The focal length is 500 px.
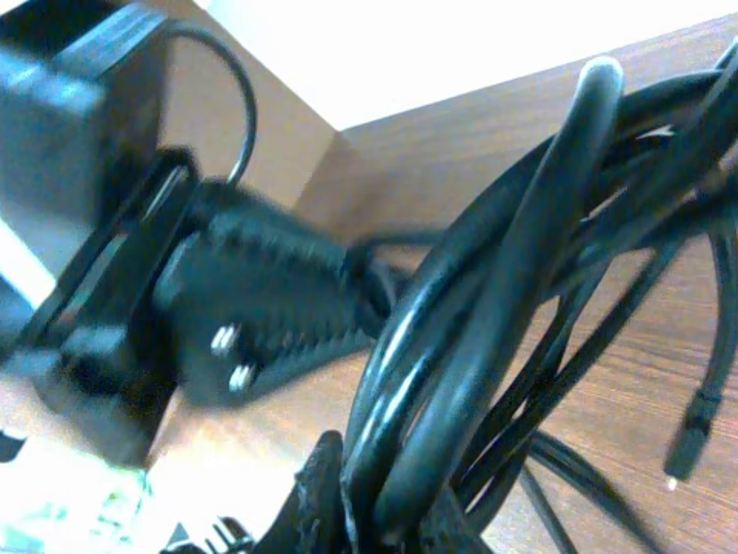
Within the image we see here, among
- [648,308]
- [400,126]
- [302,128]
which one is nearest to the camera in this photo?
[648,308]

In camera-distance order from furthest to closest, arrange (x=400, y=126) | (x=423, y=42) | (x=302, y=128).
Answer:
(x=302, y=128) → (x=400, y=126) → (x=423, y=42)

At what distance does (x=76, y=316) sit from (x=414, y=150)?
772mm

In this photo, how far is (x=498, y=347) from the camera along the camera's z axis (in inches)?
2.58

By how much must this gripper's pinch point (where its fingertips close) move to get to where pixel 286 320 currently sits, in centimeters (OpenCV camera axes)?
(-2.8, -2.1, 6.0)

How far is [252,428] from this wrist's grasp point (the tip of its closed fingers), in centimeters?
71.3

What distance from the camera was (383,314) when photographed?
0.160 meters

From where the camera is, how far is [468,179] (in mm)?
700

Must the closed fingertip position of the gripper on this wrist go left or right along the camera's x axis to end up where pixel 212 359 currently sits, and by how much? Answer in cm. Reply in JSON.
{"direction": "left", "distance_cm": 5.1}

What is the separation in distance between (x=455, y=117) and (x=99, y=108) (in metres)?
0.764

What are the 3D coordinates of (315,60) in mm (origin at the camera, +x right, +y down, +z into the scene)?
(-101, -416, 961)

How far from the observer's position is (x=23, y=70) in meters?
0.103

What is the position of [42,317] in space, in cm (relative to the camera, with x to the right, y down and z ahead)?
(-8.6, 1.1, 13.4)

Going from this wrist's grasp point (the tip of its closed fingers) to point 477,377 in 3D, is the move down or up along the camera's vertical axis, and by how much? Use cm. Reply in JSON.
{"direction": "up", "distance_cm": 2.1}

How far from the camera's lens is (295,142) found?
1.095 m

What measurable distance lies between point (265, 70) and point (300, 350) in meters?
1.014

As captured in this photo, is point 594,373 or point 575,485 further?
point 594,373

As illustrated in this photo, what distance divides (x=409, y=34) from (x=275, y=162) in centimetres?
41.7

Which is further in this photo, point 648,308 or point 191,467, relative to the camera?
point 191,467

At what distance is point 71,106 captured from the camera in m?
0.108

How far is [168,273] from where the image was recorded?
5.62 inches

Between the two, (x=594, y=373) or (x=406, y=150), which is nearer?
(x=594, y=373)

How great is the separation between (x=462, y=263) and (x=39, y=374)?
0.362 feet

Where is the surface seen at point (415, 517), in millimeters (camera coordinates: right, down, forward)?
(6, 31, 63)

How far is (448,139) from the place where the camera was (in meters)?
0.793

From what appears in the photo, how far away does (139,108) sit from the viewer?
5.26 inches

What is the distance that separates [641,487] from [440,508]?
0.363 m
